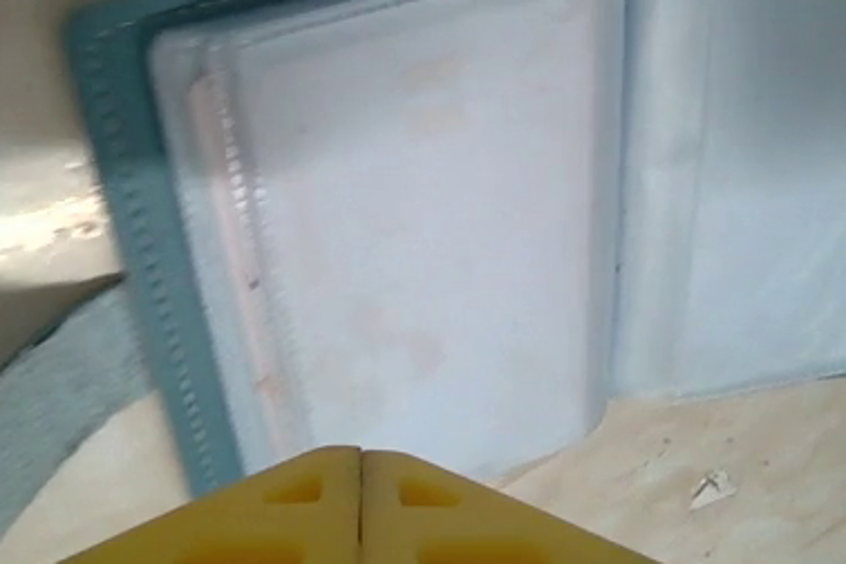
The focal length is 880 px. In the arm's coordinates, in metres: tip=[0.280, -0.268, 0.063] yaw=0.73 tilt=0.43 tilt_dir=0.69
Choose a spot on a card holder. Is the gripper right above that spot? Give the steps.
Card holder: pixel (397, 153)
Spot straight below the gripper: (243, 291)
Gap right in the image: about 0.023 m
Gap up in the image: about 0.018 m
Image right, in the arm's axes = (cos(yaw), sin(yaw)) = (cos(0.73), sin(0.73)) = (0.745, 0.667)
Image up, in the arm's axes = (-sin(yaw), cos(yaw)) = (-0.667, 0.745)
Move = gap right * image right + gap up * image up = 0.023 * (0.745, 0.667) + 0.018 * (-0.667, 0.745) = (0.005, 0.029) m
Target = tip + move = (0.280, -0.268) + (0.005, 0.029) = (0.285, -0.239) m
Distance to move = sqrt(0.005^2 + 0.029^2) = 0.029 m
Lined up (within 0.02 m)? 0.029 >= 0.02, so no
